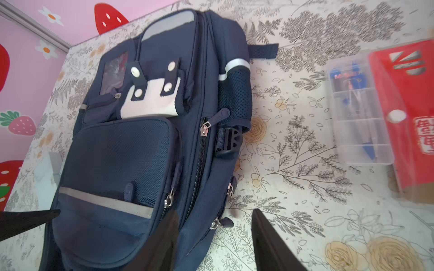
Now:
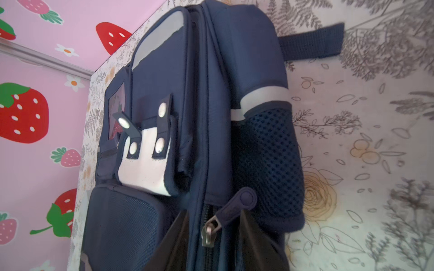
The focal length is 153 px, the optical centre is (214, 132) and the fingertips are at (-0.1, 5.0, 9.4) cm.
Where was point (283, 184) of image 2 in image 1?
[244, 107]
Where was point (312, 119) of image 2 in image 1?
[259, 89]
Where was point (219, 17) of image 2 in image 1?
[216, 22]
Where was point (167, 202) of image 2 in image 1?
[172, 121]
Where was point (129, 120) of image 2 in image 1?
[141, 71]
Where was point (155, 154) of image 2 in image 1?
[164, 92]
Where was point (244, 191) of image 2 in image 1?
[223, 109]
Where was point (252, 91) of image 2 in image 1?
[232, 60]
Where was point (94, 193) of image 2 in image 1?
[83, 134]
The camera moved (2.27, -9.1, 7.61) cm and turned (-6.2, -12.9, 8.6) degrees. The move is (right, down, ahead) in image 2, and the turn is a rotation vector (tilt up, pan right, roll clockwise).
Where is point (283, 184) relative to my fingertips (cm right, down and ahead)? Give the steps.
Match in image 1: (244, 107)
Lens distortion: small
Without the rotation = (244, 107) rotated by (6.2, 12.9, -8.6) degrees = (277, 80)
Shift in y = 80 - 184 = -104 px
Pixels from centre = 80 - 132 = -52 px
Depth = (focal length · move down - pixels from centre · move ahead) / shift = (153 · (-9.1) - (-52) · 7.61) / (-104) = (-1392.3 - (-395.72)) / (-104) = -996.58 / (-104) = 9.6 cm
Right of the camera ≈ 4.3 cm
Down from the camera ≈ 3.1 cm
Offset = (right, down, depth) - fingertips = (4.3, 3.1, 9.6) - (-0.1, 5.0, 9.4) = (4.4, -1.9, 0.2) cm
Between the fingers? maybe
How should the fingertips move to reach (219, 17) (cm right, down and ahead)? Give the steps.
Match in image 1: (216, 22)
Lens distortion: small, but non-square pixels can throw off triangulation
Depth by eye ≈ 13.5 cm
Right of the camera ≈ 0.4 cm
Down from the camera ≈ -9.5 cm
Offset = (right, down, depth) - fingertips = (0.4, -9.5, 13.5) - (-0.1, 5.0, 9.4) = (0.5, -14.5, 4.1) cm
Between the fingers? no
